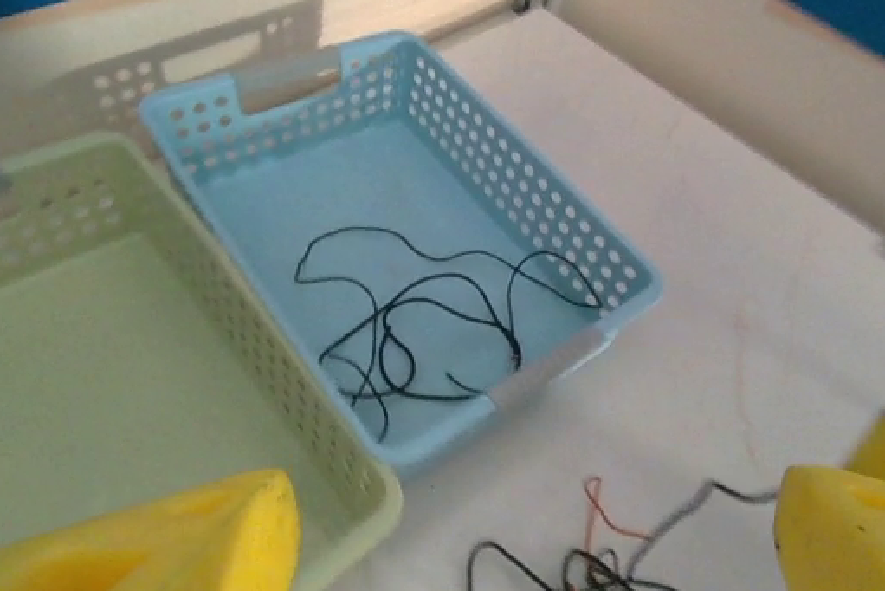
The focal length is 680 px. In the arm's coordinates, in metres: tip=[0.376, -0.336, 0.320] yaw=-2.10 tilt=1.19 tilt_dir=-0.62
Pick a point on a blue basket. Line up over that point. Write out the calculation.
Blue basket: pixel (542, 205)
Spot straight below the gripper: below the image
Offset right in the image: about 0.060 m
Offset up in the image: about 0.315 m
Image right, in the arm's axes = (cos(yaw), sin(yaw)) = (cos(-2.10), sin(-2.10)) = (-0.505, -0.863)
Image up, in the arm's axes = (-sin(yaw), cos(yaw)) = (0.863, -0.505)
Move = offset right * image right + offset up * image up = 0.060 * (-0.505, -0.863) + 0.315 * (0.863, -0.505) = (0.242, -0.211) m
New position = tip + move = (0.376, -0.336) + (0.242, -0.211) = (0.618, -0.547) m
Length of the move = sqrt(0.242^2 + (-0.211)^2) = 0.321 m
Lined up before the move (within 0.02 m)? 0.321 >= 0.02, so no
